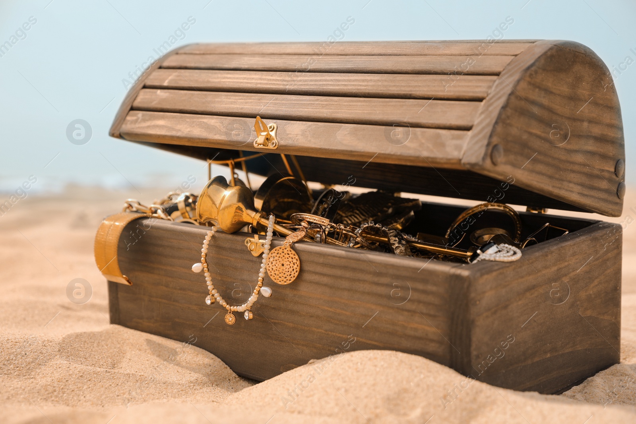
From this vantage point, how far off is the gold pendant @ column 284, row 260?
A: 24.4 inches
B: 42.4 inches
A
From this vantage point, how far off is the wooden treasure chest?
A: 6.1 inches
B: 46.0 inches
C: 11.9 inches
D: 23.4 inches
D
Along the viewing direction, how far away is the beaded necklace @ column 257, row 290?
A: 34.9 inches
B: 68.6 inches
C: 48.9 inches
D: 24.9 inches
D
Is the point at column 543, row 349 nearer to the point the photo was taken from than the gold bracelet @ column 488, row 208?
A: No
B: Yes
B
